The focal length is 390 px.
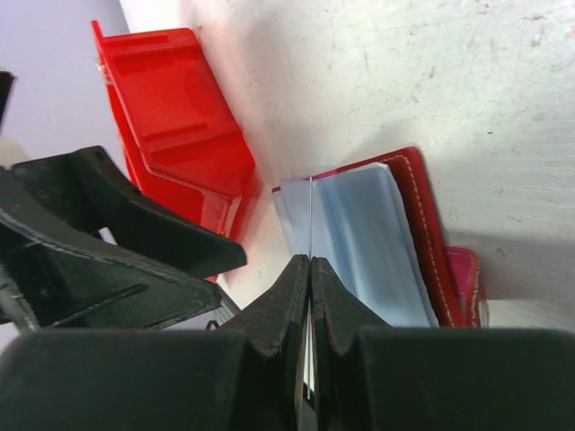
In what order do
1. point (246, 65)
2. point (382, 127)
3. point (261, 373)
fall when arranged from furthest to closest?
point (246, 65)
point (382, 127)
point (261, 373)

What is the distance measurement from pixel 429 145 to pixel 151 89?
24.3 centimetres

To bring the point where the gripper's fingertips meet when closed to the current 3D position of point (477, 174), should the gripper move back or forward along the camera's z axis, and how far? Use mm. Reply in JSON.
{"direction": "back", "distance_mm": 26}

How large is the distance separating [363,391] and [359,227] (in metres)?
0.157

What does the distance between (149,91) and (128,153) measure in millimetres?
112

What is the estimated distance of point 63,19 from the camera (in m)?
0.667

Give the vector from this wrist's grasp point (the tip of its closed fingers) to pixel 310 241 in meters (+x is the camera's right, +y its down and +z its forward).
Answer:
(0.006, -0.002, 0.093)

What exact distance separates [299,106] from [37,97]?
2.058 feet

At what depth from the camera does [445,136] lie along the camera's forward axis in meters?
0.131

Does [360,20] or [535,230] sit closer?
[535,230]

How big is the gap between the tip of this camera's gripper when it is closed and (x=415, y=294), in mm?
47

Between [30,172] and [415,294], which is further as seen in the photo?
[30,172]

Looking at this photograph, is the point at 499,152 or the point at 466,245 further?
the point at 466,245

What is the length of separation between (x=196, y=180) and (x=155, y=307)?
0.115 m

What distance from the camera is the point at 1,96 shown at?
21.8 centimetres

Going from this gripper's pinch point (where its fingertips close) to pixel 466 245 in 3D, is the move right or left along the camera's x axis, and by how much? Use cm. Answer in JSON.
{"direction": "right", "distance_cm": 5.7}

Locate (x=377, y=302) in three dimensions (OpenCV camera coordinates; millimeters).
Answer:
(44, 42, 188)

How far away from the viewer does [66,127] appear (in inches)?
27.16

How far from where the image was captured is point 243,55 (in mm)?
266

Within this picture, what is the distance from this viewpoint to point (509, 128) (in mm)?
108

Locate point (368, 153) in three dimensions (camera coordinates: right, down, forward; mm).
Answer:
(37, -28, 174)

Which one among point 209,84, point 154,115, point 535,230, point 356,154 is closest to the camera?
point 535,230

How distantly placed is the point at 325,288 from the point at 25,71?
0.747 m

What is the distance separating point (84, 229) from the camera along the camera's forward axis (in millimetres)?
236

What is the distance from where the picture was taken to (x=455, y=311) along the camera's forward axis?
0.485 ft

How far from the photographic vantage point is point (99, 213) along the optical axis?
24.7 centimetres

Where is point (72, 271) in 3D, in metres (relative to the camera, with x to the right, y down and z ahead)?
(-0.103, 0.027, 0.195)
